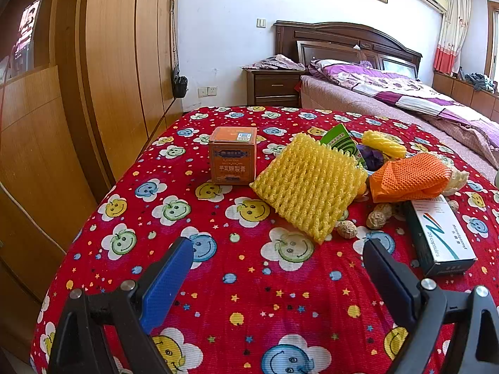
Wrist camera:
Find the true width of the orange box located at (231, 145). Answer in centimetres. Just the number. 4.5
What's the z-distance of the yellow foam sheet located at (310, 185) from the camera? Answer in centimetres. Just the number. 17.9
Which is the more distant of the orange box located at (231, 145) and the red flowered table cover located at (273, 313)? orange box
